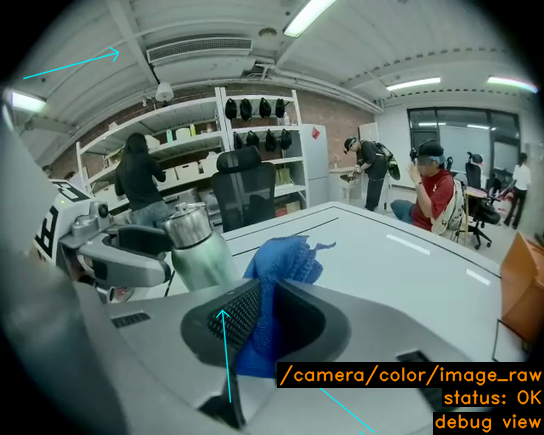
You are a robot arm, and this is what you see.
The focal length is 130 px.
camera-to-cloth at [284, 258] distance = 0.1 metres.
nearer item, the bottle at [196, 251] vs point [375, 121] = The bottle at [196, 251].
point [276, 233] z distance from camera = 0.3 metres.
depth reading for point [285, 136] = 1.4 metres.
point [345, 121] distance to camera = 2.6 metres.
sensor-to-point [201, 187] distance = 1.7 metres.
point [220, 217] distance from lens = 1.5 metres.
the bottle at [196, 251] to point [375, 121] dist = 5.8 metres.
